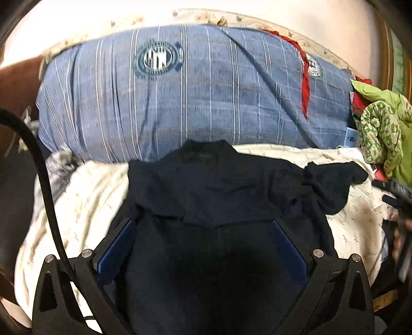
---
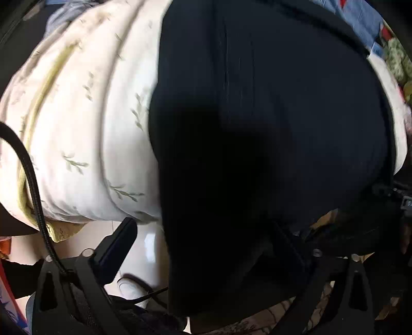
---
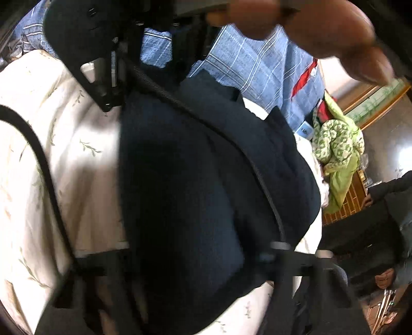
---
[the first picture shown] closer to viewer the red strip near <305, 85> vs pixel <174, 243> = pixel <174, 243>
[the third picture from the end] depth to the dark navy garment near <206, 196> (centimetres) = 31.9
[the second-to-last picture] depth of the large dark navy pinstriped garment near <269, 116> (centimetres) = 8.8
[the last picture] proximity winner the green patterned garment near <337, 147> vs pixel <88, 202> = pixel <88, 202>
